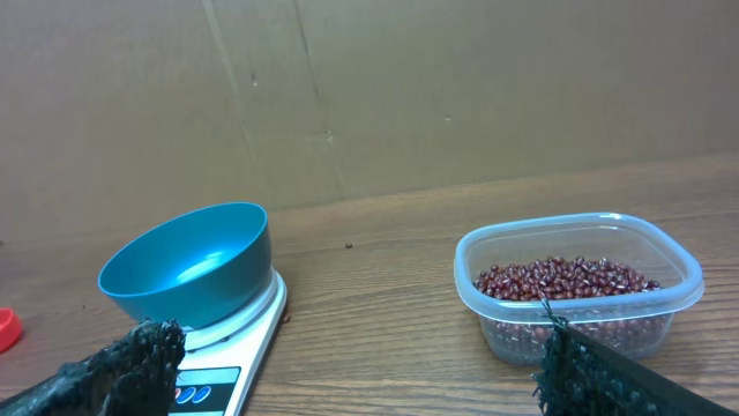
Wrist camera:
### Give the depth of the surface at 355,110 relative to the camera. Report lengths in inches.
about 23.3 inches

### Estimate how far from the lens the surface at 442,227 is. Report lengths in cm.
about 50.6 centimetres

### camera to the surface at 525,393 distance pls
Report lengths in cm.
about 27.0 centimetres

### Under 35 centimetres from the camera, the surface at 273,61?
no

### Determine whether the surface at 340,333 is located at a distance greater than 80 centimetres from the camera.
no

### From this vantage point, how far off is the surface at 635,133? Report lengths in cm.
about 53.8 centimetres

